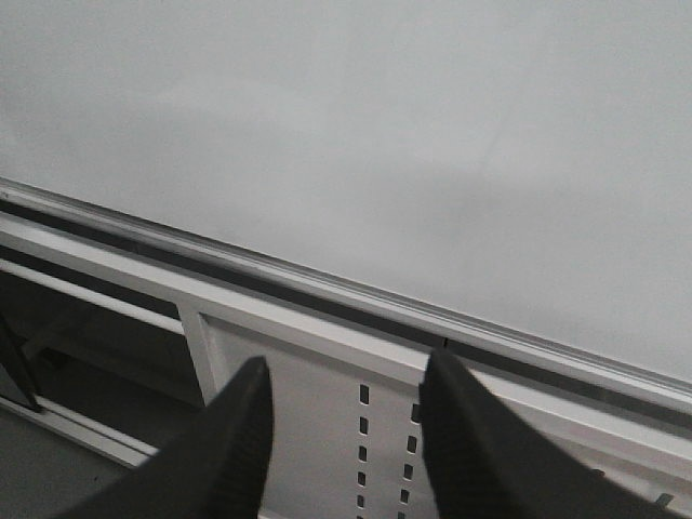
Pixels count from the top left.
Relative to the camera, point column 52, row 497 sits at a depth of 97.0cm.
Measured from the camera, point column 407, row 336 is 35.6cm away.
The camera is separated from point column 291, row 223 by 32.5cm.
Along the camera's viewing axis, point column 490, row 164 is 25.2cm out.
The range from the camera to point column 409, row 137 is 26.0cm.
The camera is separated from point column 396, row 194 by 28.3cm.
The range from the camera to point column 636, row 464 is 35.0cm.
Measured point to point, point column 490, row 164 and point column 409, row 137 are 4.1cm apart.
